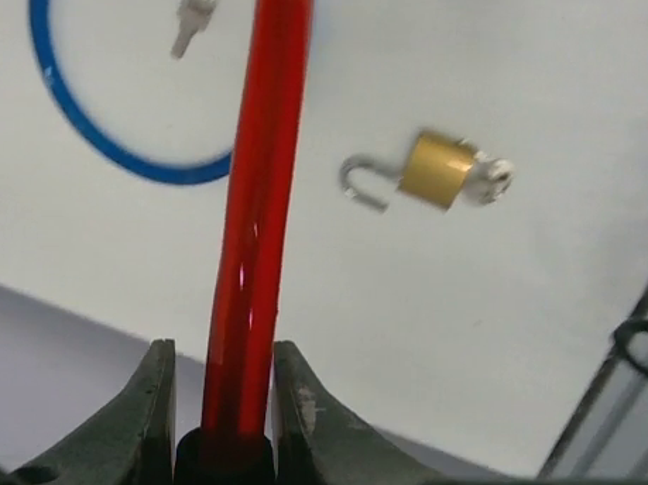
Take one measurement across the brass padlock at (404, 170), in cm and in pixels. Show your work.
True span ≈ 9.4 cm
Opposite edges: (340, 172), (512, 168)
Span in pixels = √((512 - 340)² + (172 - 168)²) = 172 px
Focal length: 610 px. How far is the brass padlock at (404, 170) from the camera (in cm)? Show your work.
Depth = focal length × true span / span in pixels = 610 × 9.4 / 172 = 33.3 cm
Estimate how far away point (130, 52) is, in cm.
38.1
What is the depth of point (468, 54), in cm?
29.3
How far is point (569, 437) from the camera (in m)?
0.415
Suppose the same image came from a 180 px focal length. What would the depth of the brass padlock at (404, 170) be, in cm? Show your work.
Depth = focal length × true span / span in pixels = 180 × 9.4 / 172 = 9.8 cm
